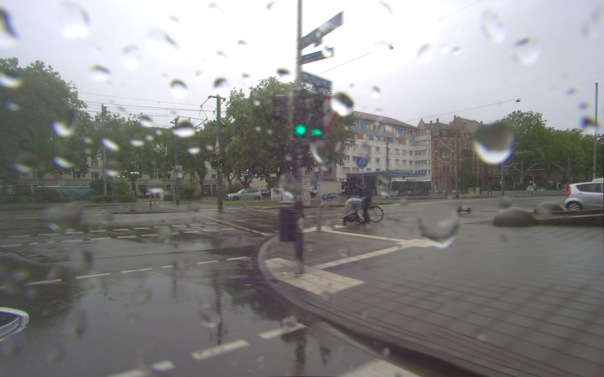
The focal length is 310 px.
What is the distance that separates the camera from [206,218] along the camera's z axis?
14.9 meters

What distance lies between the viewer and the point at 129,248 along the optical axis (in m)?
7.86

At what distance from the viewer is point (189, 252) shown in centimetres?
782

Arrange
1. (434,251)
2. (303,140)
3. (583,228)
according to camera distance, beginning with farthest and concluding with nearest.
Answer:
1. (583,228)
2. (434,251)
3. (303,140)

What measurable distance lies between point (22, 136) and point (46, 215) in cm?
2276

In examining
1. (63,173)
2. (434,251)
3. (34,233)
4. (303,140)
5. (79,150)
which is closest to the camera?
(303,140)

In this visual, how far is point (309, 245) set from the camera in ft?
27.4

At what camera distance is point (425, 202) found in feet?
95.1

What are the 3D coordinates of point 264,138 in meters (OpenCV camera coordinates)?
(-6.45, -9.10, 52.18)

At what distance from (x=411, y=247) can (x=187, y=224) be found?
9.31 m

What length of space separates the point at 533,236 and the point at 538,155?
290ft

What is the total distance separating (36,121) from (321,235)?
39.6 m

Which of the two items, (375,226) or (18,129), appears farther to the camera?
(18,129)

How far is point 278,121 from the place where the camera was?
5.53 metres

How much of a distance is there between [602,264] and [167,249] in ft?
29.5

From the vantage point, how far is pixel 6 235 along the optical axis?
1003 cm

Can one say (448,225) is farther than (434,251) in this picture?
Yes

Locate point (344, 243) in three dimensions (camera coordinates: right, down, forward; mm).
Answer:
(1163, 1316, 8538)

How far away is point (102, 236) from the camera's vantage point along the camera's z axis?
985 centimetres

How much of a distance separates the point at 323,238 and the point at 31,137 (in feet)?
123

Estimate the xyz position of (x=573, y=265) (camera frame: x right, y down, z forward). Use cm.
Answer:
(469, 119, 533)

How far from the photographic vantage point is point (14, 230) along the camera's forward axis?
35.8 ft
